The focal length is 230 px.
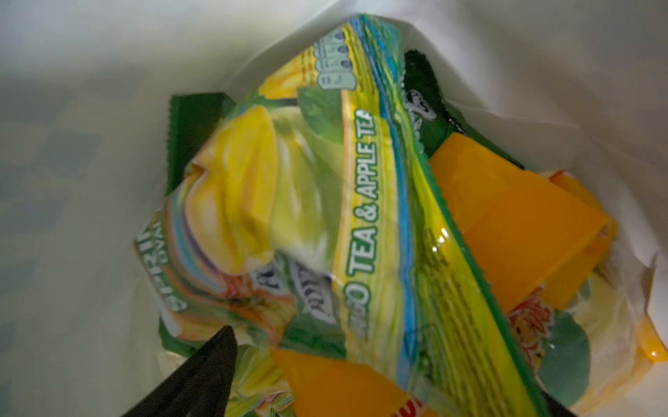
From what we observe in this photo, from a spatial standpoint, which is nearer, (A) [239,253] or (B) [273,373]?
(A) [239,253]

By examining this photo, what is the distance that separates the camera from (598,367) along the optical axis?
7.9 centimetres

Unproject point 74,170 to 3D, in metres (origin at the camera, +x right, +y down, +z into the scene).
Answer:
(-0.076, -0.009, 0.067)

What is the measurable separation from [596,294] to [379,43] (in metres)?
0.11

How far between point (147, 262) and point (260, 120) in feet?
0.20

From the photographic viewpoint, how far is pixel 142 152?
79 millimetres

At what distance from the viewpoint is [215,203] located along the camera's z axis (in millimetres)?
62

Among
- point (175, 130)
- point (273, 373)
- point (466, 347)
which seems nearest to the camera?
point (466, 347)

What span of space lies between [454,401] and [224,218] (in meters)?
0.07

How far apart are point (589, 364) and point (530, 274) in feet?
0.15

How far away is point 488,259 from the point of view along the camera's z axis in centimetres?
6.6

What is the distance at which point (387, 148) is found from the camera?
0.06 metres

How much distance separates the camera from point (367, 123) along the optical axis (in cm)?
6.5

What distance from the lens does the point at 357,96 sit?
6.8 cm

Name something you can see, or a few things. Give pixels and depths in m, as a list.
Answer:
- orange packet (514, 223): 0.067 m
- green-yellow packet (326, 188): 0.057 m

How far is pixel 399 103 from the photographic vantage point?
69mm

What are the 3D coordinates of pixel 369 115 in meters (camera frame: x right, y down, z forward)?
(0.007, -0.024, 0.066)

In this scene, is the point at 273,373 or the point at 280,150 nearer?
the point at 280,150
